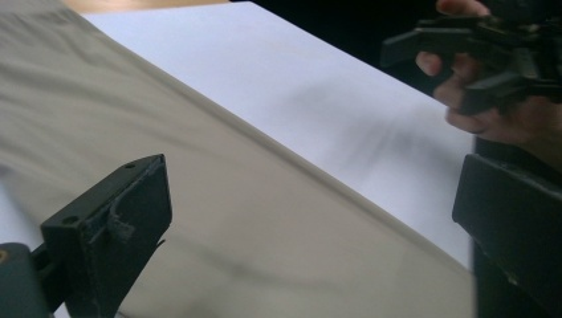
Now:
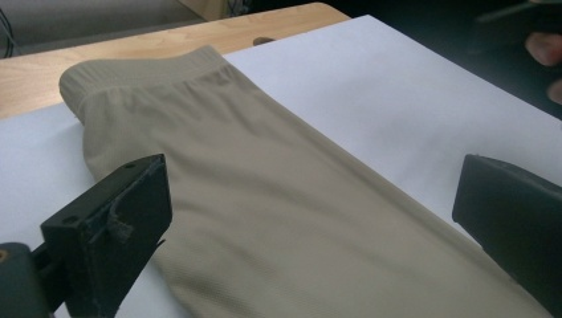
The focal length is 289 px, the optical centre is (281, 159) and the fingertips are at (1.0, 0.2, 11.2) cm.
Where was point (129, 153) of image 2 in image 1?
out of view
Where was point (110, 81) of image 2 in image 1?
out of view
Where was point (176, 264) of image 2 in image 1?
out of view
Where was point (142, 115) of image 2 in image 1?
out of view
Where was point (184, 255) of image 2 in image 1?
out of view
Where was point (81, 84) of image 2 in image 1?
out of view
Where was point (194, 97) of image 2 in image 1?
[26, 28]
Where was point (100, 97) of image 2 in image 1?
out of view
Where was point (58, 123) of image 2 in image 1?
out of view
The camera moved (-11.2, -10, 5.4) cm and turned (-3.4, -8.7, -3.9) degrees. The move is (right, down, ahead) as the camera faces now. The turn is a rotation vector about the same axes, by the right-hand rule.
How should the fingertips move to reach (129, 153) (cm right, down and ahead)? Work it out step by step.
Same point in image 1: out of view, so can't triangulate
Depth ≈ 17.7 cm
Right of the camera = (x − centre x) × depth / focal length = (129 − 281) × 17.7 / 289 = -9.3 cm
Down from the camera = (y − centre y) × depth / focal length = (153 − 159) × 17.7 / 289 = -0.4 cm
From the fingertips = (right, down, depth) − fingertips = (-9.3, -0.4, 17.7) − (1.0, 0.2, 11.2) = (-10.3, -0.6, 6.5) cm
Between the fingers? no
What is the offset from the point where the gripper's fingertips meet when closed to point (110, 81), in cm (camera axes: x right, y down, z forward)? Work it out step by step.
Same point in image 1: out of view, so can't triangulate
Depth ≈ 18.3 cm
Right of the camera = (x − centre x) × depth / focal length = (110 − 281) × 18.3 / 289 = -10.8 cm
Down from the camera = (y − centre y) × depth / focal length = (81 − 159) × 18.3 / 289 = -4.9 cm
From the fingertips = (right, down, depth) − fingertips = (-10.8, -4.9, 18.3) − (1.0, 0.2, 11.2) = (-11.8, -5.1, 7.1) cm
Between the fingers? no
